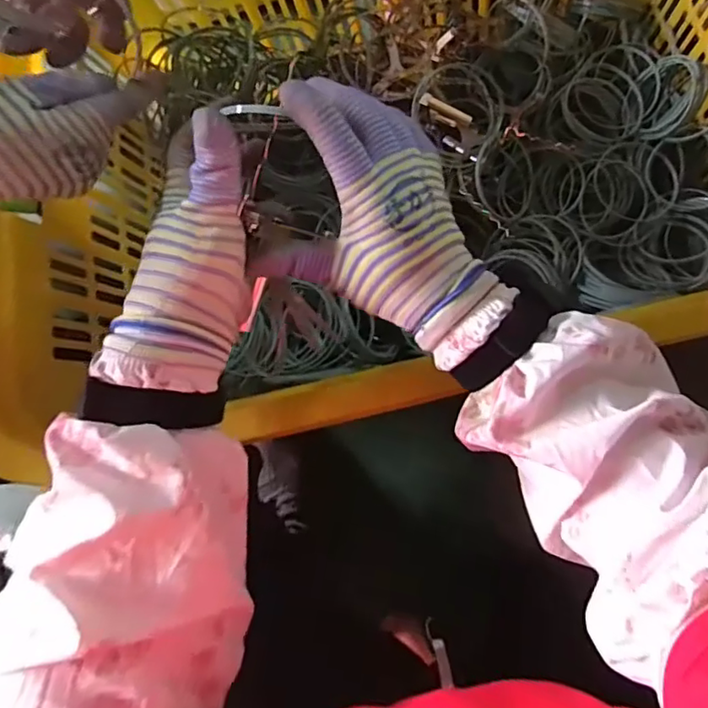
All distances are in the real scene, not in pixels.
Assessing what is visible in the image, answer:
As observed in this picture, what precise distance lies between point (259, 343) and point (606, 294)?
1.329 feet

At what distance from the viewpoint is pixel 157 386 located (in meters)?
0.334

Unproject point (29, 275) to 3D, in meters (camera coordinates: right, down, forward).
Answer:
(-0.266, -0.075, 0.531)

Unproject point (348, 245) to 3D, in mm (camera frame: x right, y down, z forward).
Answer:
(-2, -68, 342)

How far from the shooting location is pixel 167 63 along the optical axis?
2.360 feet

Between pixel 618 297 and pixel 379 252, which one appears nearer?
pixel 379 252

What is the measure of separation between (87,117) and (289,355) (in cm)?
35.1

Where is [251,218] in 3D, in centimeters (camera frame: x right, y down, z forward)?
(-6.0, -8.5, 34.9)

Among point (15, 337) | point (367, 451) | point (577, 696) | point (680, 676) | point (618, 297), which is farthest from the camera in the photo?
point (367, 451)

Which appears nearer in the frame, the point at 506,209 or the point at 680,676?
the point at 680,676

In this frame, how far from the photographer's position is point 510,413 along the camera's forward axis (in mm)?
312

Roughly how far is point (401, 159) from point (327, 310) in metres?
0.362

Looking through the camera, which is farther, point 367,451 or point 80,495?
point 367,451

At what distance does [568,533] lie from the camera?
1.066 feet

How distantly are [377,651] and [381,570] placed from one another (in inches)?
3.33

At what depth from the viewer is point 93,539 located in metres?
0.324

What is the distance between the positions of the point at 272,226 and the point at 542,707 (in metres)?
0.309

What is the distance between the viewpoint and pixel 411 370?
44.4cm

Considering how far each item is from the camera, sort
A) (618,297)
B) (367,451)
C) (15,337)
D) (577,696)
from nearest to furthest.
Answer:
(577,696), (15,337), (618,297), (367,451)

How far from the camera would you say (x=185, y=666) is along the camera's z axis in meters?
0.356

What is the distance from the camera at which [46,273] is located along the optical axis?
0.545 m

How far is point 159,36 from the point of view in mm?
711

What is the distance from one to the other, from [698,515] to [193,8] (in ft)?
2.490
